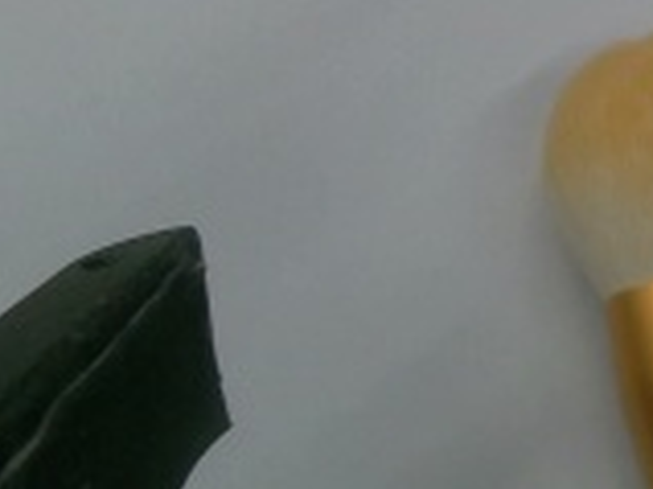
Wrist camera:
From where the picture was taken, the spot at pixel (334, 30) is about 20.8 centimetres away.
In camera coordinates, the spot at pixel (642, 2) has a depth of 19.5 centimetres.
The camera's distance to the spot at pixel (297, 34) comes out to 21.0 centimetres.
